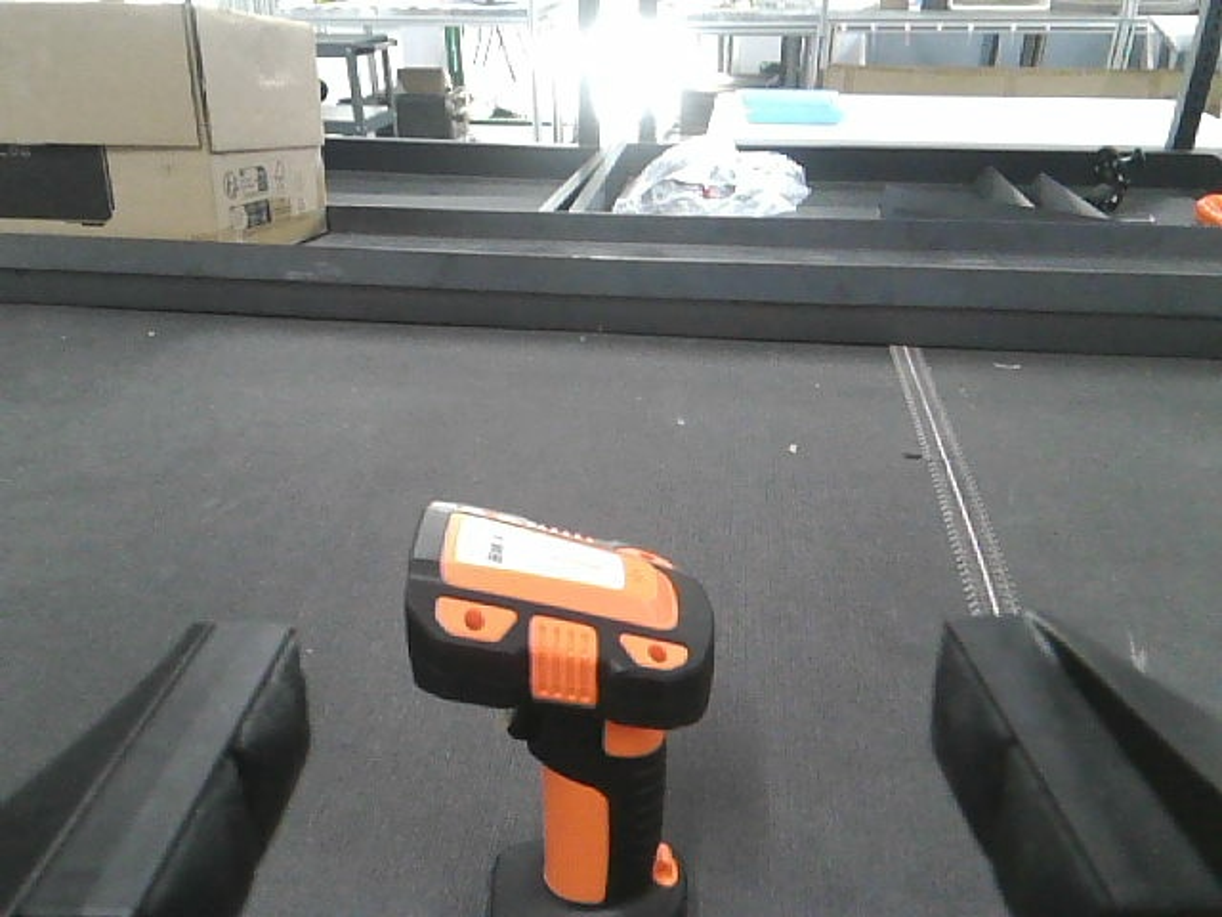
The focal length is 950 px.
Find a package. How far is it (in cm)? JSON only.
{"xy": [701, 176], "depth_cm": 161.6}
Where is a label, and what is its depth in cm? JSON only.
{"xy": [485, 543], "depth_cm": 30.0}
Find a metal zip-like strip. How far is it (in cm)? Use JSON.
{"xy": [990, 593], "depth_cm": 56.4}
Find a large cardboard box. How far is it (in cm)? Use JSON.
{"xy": [159, 123], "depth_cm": 94.0}
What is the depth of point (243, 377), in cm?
85.7
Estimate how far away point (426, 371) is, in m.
0.861
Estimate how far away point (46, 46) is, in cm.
92.1
